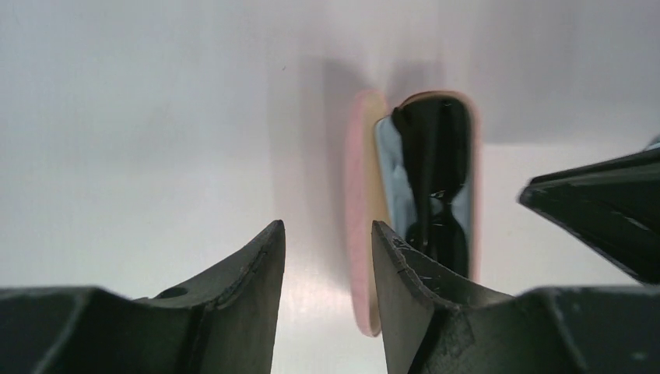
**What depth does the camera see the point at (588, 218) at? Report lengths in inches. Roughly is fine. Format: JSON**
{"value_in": 7}

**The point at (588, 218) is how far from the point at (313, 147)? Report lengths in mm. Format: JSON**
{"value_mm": 170}

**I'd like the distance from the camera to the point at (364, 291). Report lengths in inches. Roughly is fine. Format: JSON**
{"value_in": 8}

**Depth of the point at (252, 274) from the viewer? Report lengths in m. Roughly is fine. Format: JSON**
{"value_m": 0.09}

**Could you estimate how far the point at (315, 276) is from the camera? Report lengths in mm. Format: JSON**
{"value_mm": 247}

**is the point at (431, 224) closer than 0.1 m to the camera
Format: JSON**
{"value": false}

